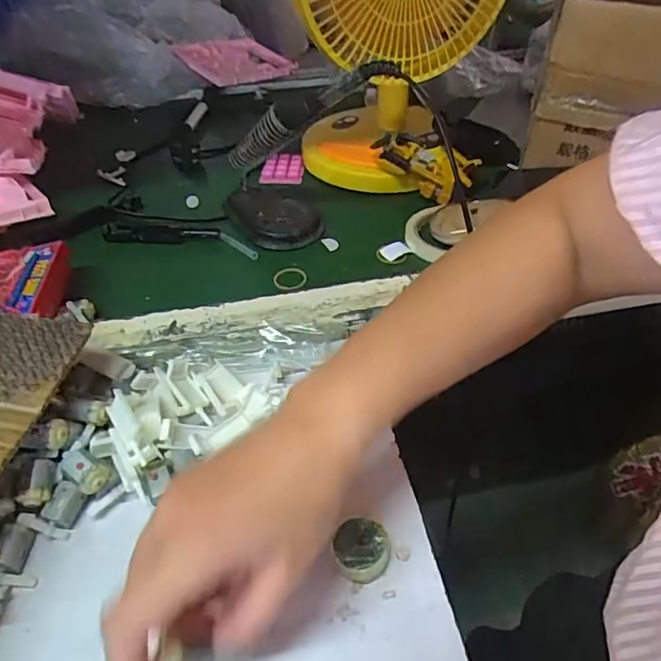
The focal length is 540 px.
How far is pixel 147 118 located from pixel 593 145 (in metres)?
0.583

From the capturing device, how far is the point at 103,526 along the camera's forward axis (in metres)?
0.339

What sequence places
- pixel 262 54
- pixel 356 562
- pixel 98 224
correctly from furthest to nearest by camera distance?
pixel 262 54 → pixel 98 224 → pixel 356 562

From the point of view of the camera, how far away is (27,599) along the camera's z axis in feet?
1.023

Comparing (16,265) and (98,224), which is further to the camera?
(98,224)

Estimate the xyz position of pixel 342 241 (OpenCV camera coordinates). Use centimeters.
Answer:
(1.2, -9.2, 55.1)

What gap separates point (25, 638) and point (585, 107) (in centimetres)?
62.5

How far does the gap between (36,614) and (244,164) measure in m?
0.414

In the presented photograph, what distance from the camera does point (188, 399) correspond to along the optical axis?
38.7cm

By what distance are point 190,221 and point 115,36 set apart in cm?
38.2

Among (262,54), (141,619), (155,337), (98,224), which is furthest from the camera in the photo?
(262,54)

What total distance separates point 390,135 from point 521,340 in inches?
14.16

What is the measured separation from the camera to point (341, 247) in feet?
1.786

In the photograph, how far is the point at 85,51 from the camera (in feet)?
2.543

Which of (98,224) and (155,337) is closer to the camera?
(155,337)

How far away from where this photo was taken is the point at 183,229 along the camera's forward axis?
0.564 meters

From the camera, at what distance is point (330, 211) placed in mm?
582

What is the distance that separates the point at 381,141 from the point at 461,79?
242mm

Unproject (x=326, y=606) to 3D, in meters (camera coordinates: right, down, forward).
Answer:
(-0.002, 0.156, 0.303)

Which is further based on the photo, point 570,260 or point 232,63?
point 232,63

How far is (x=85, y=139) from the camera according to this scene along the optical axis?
0.706 meters

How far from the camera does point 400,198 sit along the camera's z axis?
60.7 centimetres

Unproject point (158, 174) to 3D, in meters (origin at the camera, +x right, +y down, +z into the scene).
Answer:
(-0.207, -0.187, 0.646)
